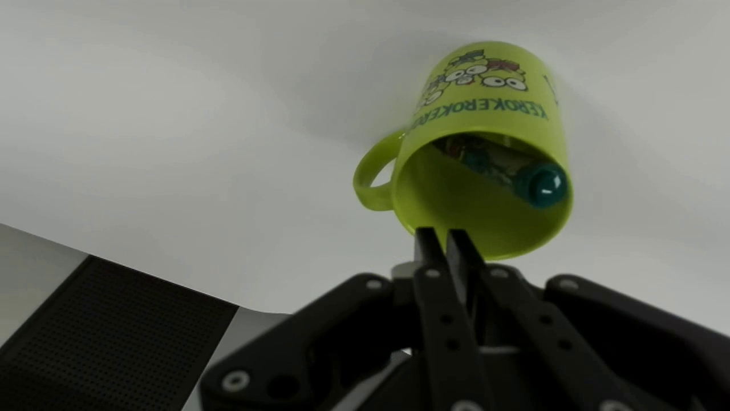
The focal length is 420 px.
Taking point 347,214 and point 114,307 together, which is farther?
point 114,307

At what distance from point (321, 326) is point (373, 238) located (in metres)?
0.281

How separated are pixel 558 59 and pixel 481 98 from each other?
0.083 m

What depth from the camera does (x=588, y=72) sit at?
238mm

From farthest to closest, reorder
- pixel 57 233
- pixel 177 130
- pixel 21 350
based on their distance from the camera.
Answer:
1. pixel 21 350
2. pixel 57 233
3. pixel 177 130

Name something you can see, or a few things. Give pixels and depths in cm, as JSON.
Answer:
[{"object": "dark perforated panel", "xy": [125, 330], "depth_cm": 79.2}]

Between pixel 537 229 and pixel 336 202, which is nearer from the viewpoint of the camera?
pixel 537 229

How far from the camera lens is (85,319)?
794 millimetres

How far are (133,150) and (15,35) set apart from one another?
0.116 m

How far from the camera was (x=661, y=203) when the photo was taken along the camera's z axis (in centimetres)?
28.4

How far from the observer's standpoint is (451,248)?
0.165 metres

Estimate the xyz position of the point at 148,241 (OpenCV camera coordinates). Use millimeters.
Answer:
(-254, 39, 487)

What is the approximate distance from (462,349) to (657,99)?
22.9 cm

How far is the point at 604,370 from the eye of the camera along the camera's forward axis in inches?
3.14

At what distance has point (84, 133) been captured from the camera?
38.3 centimetres

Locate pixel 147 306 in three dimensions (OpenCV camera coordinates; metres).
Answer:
(-0.433, 0.195, 0.828)

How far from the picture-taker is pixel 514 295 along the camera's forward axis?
4.50 inches

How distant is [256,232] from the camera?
420 mm
